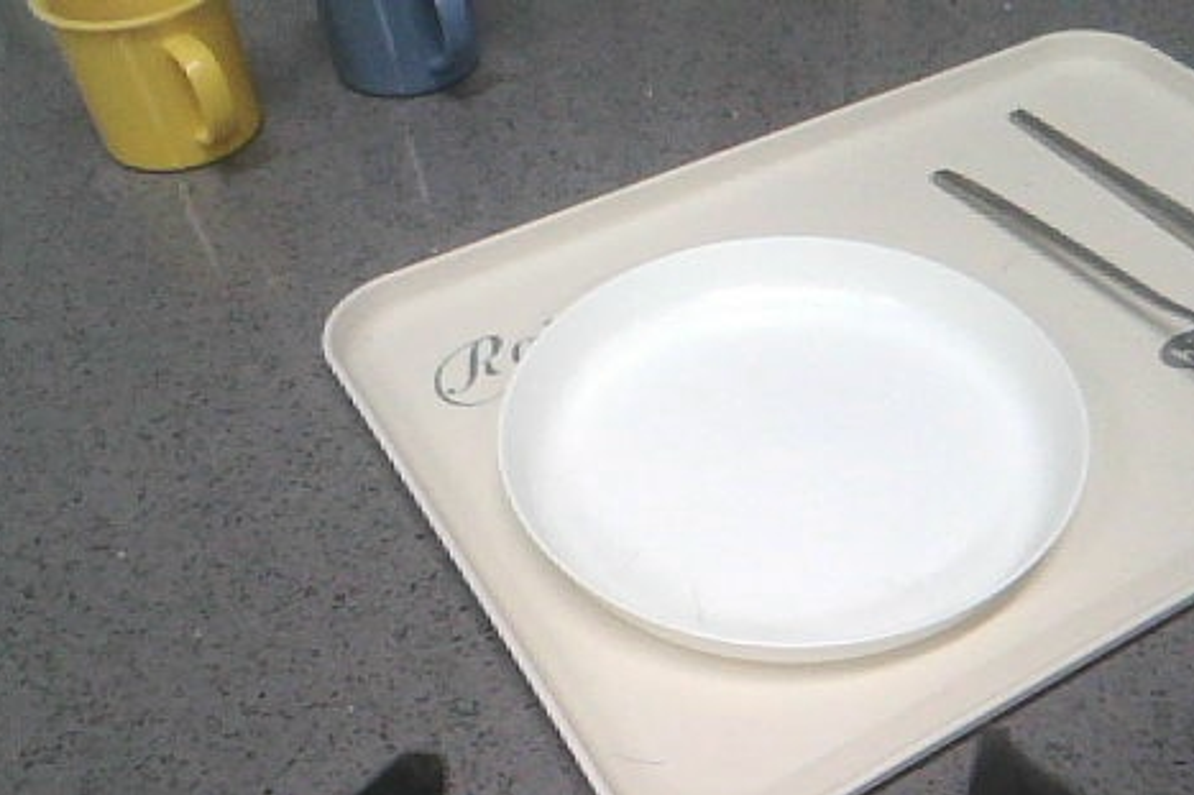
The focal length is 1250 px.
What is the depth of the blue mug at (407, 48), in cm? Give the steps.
Real size ~ 6.4 cm
Opposite edges: (331, 48), (476, 48)
Size in pixels = 476 - 331 = 145 px
Distance from the camera = focal length * real size / size in pixels = 1250 * 6.4 / 145 = 55.2 cm
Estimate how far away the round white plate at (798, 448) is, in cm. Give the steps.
Real size ~ 18.0 cm
Opposite edges: (499, 449), (1085, 449)
Size in pixels = 1085 - 499 = 586 px
Distance from the camera = focal length * real size / size in pixels = 1250 * 18.0 / 586 = 38.4 cm
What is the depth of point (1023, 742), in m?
0.332
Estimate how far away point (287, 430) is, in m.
0.422
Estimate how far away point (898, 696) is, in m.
0.343
